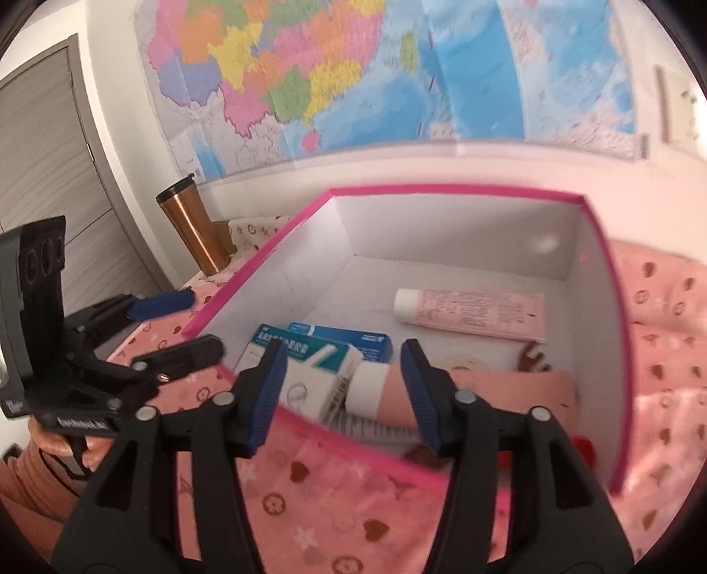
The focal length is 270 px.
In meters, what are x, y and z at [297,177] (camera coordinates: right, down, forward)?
(-0.070, -0.156, 0.401)

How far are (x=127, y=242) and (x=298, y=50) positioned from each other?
4.365 feet

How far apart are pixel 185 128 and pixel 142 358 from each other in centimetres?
59.3

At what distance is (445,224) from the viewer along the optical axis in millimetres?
274

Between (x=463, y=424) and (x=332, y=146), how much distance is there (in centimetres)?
34.7

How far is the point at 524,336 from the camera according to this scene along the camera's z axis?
19.5 centimetres

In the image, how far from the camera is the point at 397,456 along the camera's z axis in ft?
0.545

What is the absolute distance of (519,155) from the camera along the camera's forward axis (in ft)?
0.688

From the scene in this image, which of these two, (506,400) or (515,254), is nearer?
(506,400)

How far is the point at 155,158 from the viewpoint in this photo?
0.661 m

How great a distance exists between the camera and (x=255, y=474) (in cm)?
17.8

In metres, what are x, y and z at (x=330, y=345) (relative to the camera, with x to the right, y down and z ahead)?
(-0.009, 0.049, 0.193)

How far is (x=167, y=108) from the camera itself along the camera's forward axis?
465mm

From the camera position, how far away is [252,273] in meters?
0.246

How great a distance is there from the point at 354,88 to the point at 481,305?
0.270 m

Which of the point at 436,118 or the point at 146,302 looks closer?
the point at 146,302

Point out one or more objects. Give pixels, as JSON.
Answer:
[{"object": "smaller blue carton", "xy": [349, 337]}, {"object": "large pink tube", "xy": [480, 392]}]
